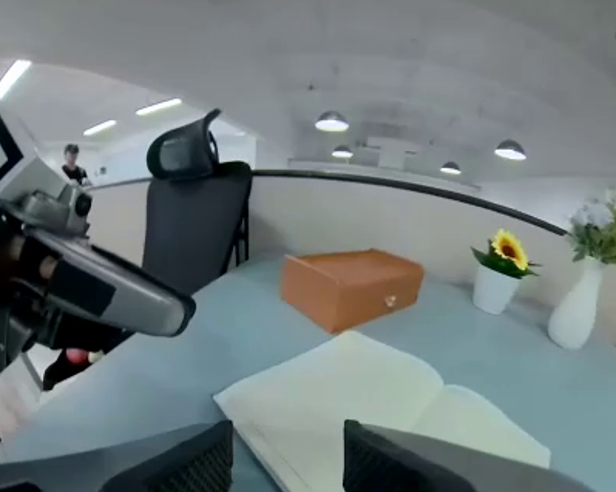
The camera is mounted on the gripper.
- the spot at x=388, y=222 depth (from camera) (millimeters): 678
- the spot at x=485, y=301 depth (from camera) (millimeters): 464
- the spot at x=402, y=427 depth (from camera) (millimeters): 154
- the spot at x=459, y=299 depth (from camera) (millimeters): 514
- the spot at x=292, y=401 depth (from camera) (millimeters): 176
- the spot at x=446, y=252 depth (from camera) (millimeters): 658
